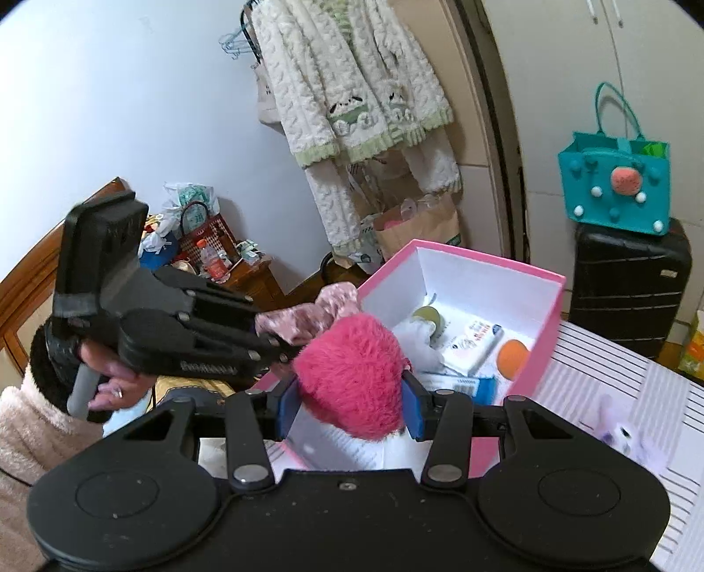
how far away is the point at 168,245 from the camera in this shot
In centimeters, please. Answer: around 104.4 centimetres
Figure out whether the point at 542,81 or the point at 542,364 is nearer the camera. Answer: the point at 542,364
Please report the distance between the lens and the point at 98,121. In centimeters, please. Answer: around 83.8 centimetres
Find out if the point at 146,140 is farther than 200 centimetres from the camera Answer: no
